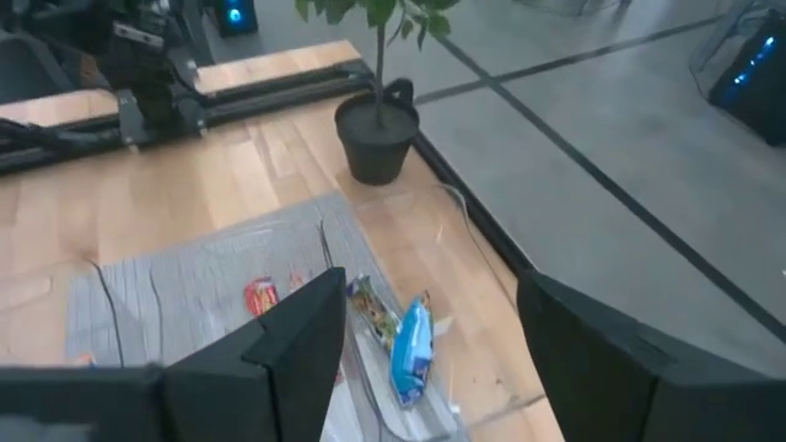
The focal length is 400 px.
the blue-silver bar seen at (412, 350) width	4.6 cm
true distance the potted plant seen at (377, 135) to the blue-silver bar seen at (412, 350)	29.6 cm
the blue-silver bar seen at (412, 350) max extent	10.9 cm
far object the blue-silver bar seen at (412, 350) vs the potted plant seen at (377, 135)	the potted plant
